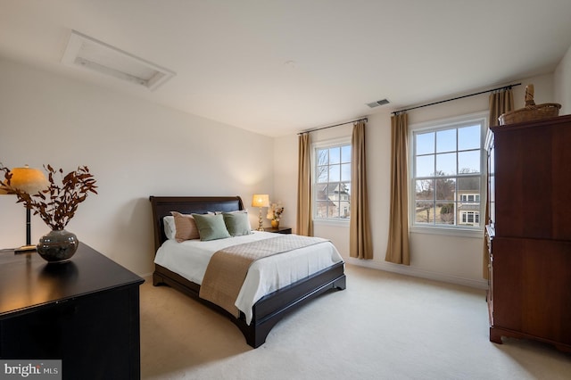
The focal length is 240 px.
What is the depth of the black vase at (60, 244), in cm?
150.6
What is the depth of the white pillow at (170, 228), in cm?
343.9
